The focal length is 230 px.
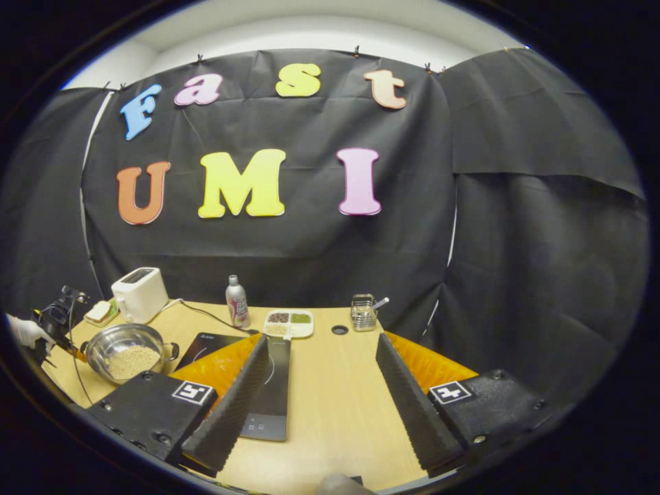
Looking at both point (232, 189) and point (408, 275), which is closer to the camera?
point (232, 189)

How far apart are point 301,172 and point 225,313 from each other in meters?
0.66

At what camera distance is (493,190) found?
1.972ft

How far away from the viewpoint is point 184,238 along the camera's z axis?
769 mm

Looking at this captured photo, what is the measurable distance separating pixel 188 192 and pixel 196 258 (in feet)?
1.02

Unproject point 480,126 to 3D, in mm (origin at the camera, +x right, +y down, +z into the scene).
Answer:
(584, -526, 570)

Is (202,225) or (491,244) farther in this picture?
(202,225)

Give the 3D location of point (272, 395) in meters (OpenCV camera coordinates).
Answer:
(-0.113, 0.345, 0.346)

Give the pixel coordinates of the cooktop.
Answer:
(271, 386)

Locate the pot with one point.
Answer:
[115,340]

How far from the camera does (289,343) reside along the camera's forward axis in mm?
534

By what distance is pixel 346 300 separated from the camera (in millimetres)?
935

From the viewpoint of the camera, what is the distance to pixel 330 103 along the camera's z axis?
0.72 metres

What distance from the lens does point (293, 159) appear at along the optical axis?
2.524 ft

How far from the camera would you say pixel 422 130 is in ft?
2.50

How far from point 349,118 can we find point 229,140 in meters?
0.49

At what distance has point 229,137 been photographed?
2.338 feet

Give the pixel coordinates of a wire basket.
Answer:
(364, 313)

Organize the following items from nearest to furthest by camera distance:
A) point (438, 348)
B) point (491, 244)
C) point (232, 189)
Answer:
point (491, 244)
point (232, 189)
point (438, 348)

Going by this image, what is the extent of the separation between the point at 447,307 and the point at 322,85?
1.25 m
